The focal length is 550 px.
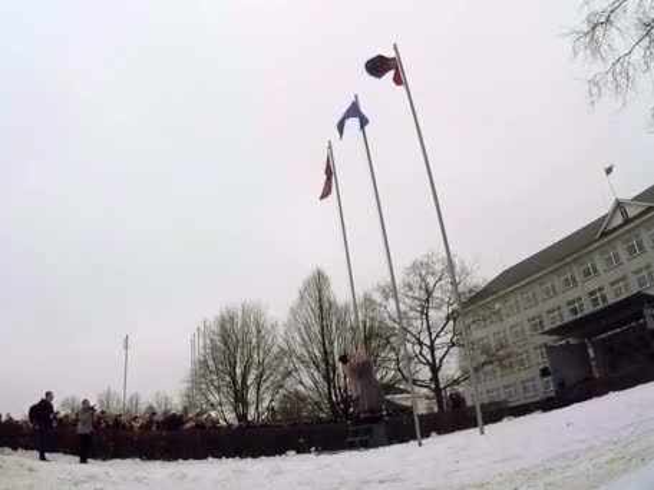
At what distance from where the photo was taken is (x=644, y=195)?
60.5 m

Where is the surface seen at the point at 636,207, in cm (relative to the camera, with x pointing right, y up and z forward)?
(2863, 354, 5337)

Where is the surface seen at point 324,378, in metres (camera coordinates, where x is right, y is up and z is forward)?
(-0.19, -8.88, 36.40)

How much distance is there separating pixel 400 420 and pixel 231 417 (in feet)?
81.9

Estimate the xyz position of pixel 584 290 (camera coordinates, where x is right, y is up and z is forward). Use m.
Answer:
(26.52, -4.68, 58.98)

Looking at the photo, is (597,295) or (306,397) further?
(597,295)

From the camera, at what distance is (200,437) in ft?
61.4

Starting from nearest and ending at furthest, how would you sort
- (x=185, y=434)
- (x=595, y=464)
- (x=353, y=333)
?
(x=595, y=464)
(x=185, y=434)
(x=353, y=333)

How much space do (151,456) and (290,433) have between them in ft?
17.2

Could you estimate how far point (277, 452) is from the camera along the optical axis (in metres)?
20.1

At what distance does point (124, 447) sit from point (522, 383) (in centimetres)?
5545

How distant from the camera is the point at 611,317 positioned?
30001mm

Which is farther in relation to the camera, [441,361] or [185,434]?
[441,361]

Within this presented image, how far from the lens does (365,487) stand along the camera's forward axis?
10.2 m

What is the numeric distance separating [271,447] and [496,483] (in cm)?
1299

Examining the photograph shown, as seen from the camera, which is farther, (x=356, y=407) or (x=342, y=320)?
(x=342, y=320)

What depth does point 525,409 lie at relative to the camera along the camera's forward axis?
89.8ft

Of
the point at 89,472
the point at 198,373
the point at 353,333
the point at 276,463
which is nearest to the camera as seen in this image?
the point at 89,472

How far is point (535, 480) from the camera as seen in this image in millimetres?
7974

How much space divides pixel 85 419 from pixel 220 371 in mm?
28157

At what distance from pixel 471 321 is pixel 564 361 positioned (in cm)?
1431

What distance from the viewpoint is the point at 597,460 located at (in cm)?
826

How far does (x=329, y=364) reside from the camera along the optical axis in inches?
1389
